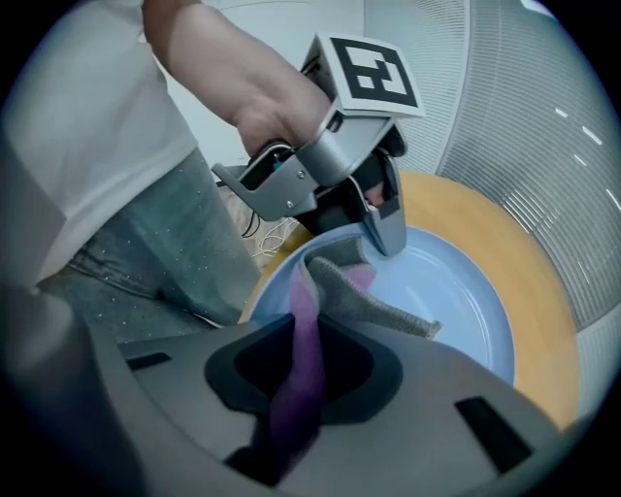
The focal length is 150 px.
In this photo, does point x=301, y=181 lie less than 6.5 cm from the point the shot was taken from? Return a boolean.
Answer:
false
